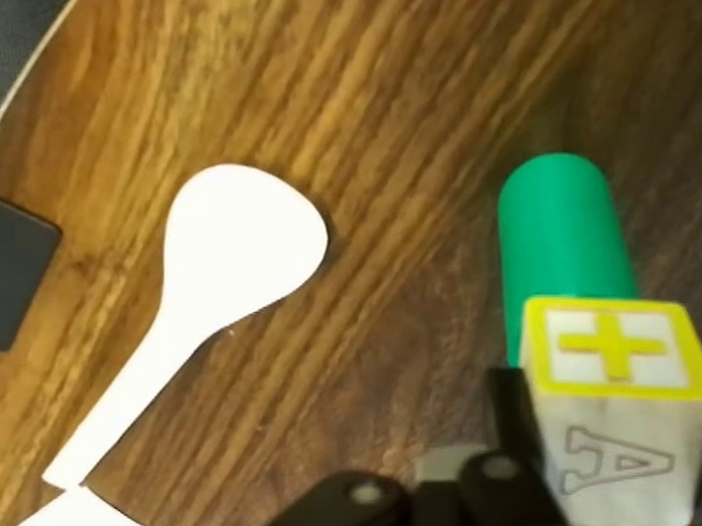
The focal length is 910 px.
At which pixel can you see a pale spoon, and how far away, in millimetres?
234,244, 231 millimeters

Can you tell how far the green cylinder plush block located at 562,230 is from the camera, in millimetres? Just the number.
192

